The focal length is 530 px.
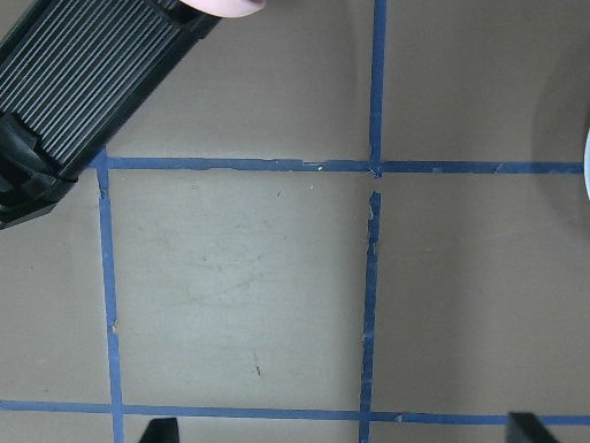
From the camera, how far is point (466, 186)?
1.517 ft

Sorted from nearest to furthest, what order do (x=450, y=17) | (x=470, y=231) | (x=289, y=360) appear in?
(x=450, y=17) → (x=470, y=231) → (x=289, y=360)

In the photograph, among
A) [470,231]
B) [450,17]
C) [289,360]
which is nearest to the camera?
[450,17]

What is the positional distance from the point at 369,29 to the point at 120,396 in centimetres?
40.8

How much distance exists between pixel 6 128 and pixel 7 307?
0.171 m

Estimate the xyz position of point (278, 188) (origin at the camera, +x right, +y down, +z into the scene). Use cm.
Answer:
(-1.4, -2.9, 47.0)

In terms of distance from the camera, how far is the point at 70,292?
19.55 inches

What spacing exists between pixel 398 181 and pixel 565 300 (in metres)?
0.187

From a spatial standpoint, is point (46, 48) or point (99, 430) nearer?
point (46, 48)

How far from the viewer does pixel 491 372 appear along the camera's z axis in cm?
49.4

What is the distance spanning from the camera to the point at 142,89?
1.457ft

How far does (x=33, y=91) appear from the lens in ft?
1.473

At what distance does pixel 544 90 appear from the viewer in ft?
1.460

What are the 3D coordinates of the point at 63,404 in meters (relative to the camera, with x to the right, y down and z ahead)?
(-0.227, 0.180, 0.519)

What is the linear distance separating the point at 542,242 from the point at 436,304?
10.7cm

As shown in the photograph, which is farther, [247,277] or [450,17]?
[247,277]

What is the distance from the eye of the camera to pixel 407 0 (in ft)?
1.431

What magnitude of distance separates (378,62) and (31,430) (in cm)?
48.2

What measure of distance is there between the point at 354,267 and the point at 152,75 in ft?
0.781

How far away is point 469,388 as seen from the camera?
498 millimetres

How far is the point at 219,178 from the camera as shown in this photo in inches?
18.51

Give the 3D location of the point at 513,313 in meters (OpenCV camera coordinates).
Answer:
(0.199, 0.084, 0.482)
